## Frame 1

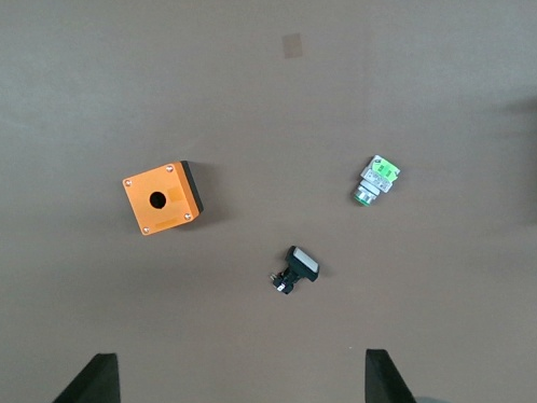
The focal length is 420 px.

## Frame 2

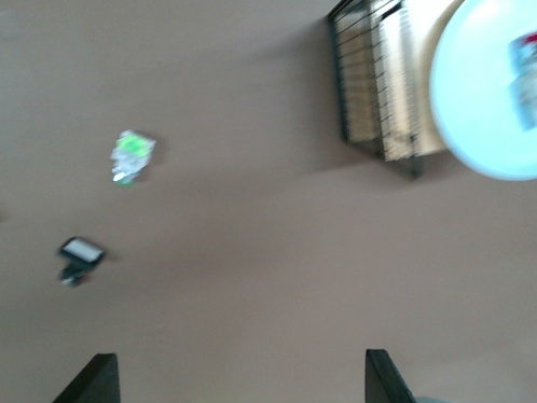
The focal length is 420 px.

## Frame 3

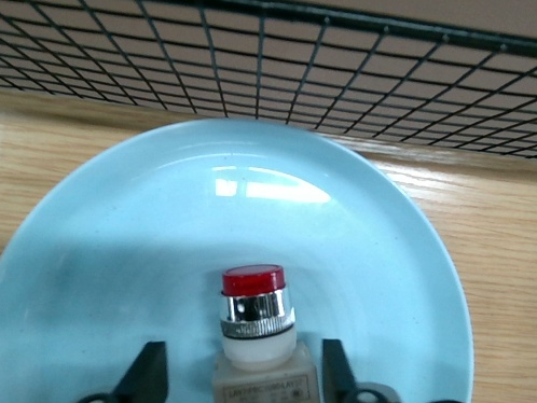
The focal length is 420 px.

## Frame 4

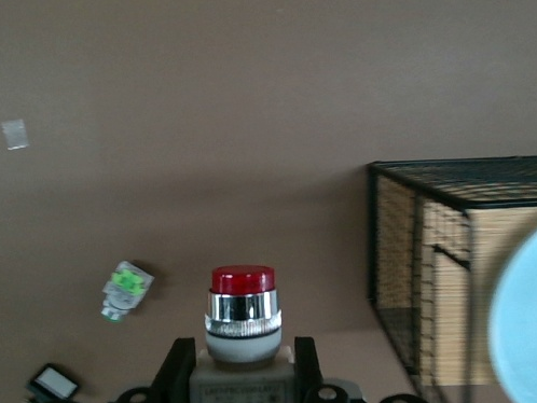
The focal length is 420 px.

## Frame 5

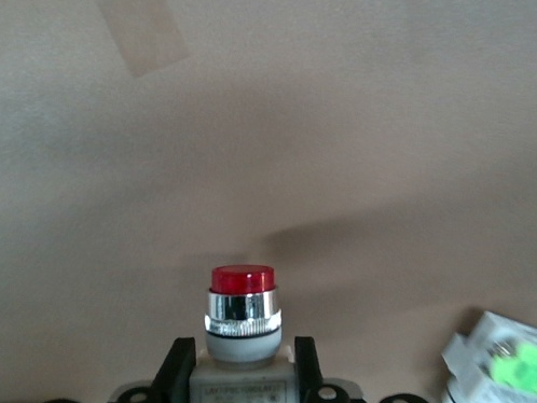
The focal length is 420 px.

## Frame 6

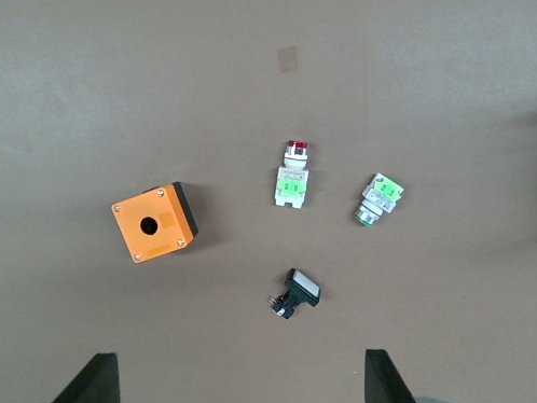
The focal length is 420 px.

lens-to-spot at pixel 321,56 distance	51 cm.
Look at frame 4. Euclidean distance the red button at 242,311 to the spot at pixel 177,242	33 cm.
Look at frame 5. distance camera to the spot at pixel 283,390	15 cm.
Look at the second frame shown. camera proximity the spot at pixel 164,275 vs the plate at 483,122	The plate at 483,122.
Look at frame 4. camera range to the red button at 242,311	14 cm.
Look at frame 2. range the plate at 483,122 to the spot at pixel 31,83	51 cm.
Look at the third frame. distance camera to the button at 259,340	15 cm.
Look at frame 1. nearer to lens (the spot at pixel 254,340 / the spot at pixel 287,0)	The spot at pixel 287,0.
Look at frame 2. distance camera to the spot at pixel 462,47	36 cm.
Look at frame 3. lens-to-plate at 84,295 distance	17 cm.
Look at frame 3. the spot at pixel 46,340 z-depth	16 cm.
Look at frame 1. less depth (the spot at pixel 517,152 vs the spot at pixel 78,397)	The spot at pixel 78,397.
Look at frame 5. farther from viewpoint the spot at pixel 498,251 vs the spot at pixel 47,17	The spot at pixel 498,251.
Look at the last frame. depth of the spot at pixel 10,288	59 cm.
